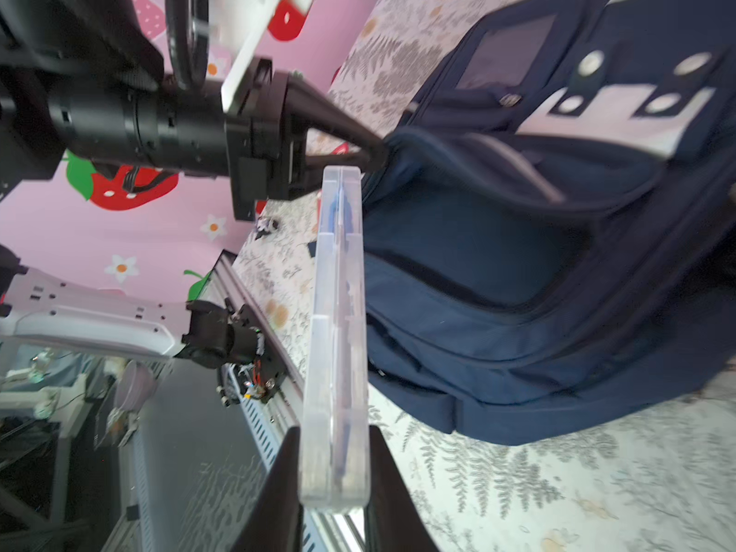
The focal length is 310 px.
Tell me if the spot at (640, 366) is beyond 0.14 metres from the camera. (Y/N) Answer: Y.
Looking at this photo, what's the depth of the spot at (276, 239)? (in meters) Answer: 0.632
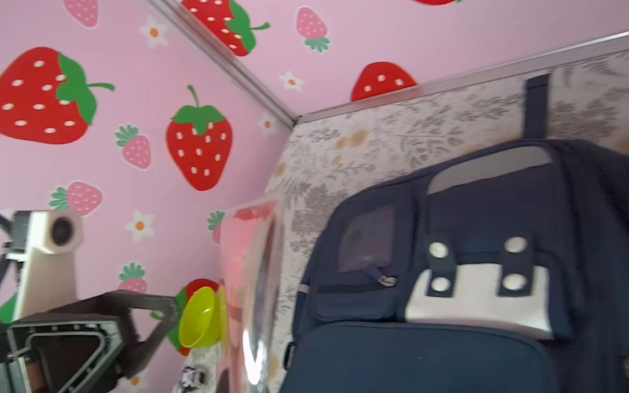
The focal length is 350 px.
Tell me if the spot at (439, 291) is beyond 0.16 metres from the camera. (Y/N) Answer: Y.
Looking at this photo, what's the depth of the spot at (51, 346)? (in meters) Answer: 0.201
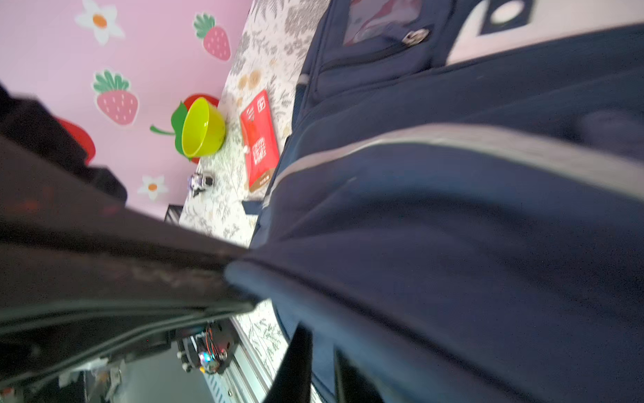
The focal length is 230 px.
Tell me if the spot at (424, 7) is beyond 0.4 metres from the camera. (Y/N) Answer: N.
Looking at this photo, what's the depth of the spot at (223, 207)? (in meters) Answer: 0.463
